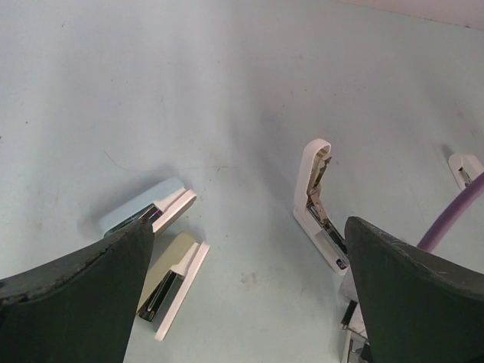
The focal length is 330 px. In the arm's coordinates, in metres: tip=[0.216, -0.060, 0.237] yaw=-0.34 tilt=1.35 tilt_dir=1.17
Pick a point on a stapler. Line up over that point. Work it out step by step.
Stapler: pixel (311, 215)
Going straight down, the gripper lands at: (193, 294)
Offset right in the image ≈ 0.134 m
Offset up in the image ≈ 0.094 m
Image right, in the arm's axes = (cos(yaw), sin(yaw)) = (cos(-0.34), sin(-0.34)) = (0.943, -0.333)
Image up, in the arm's axes = (-sin(yaw), cos(yaw)) = (0.333, 0.943)
Move = offset right × image right + offset up × image up = 0.134 × (0.943, -0.333) + 0.094 × (0.333, 0.943) = (0.158, 0.044) m
New position = tip + move = (0.216, -0.060) + (0.158, 0.044) = (0.374, -0.016) m
Distance to move = √(0.158² + 0.044²) = 0.164 m
Lined up before the move (within 0.02 m)? 0.164 ≥ 0.02, so no
